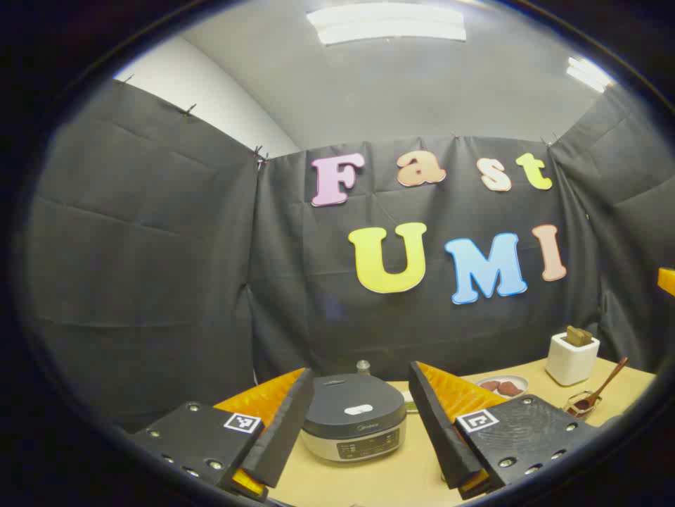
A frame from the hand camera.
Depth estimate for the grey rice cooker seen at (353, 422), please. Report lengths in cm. About 24.0 centimeters.
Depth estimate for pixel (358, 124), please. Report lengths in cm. About 264.0 centimeters.
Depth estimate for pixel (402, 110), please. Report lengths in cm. About 222.2 centimeters.
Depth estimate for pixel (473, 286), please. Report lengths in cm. About 83.8 centimeters.
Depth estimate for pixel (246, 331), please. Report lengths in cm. About 99.0 centimeters.
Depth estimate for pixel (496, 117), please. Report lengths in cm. About 182.0 centimeters.
